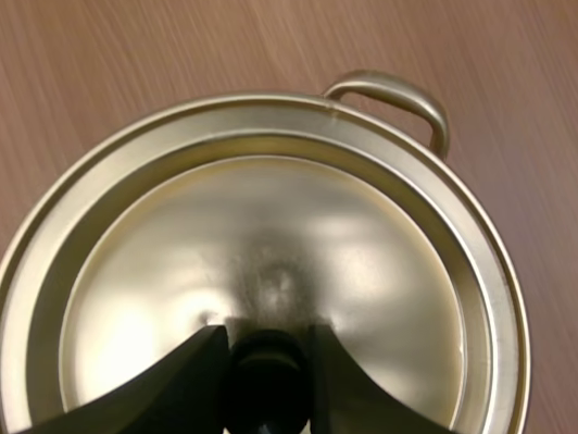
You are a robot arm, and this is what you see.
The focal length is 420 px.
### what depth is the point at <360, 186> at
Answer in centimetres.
Around 14.5cm.

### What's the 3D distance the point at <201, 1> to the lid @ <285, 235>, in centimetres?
Around 17.9cm.

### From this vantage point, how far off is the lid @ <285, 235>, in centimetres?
Around 14.4cm.

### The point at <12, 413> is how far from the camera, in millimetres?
Around 131mm.

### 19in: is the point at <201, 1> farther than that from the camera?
No.

